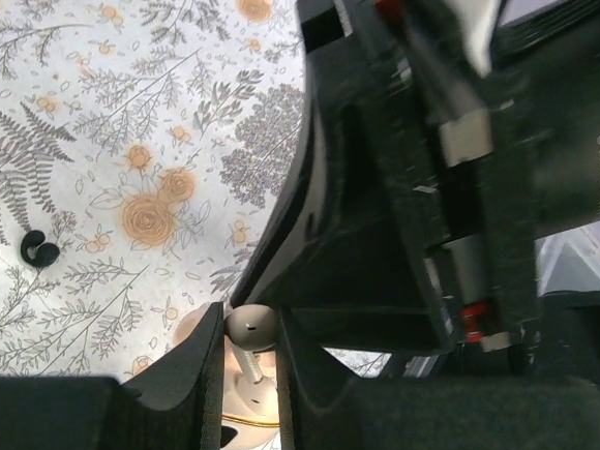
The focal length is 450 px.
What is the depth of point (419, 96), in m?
0.081
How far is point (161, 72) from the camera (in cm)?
40.4
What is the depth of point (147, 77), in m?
0.396
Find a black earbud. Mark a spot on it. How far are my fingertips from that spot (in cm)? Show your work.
Where the fingertips would meet: pixel (253, 309), depth ≈ 14.9 cm
Black earbud: pixel (39, 252), depth ≈ 30.7 cm
Ahead = object depth - fingertip depth = 30.7 - 14.9 = 15.8 cm
Right of the fingertips ≈ -15.0 cm
Down from the fingertips ≈ -1.9 cm
Total distance = √(ahead² + right² + down²) = √(15.8² + (-15.0)² + (-1.9)²) = 21.9 cm
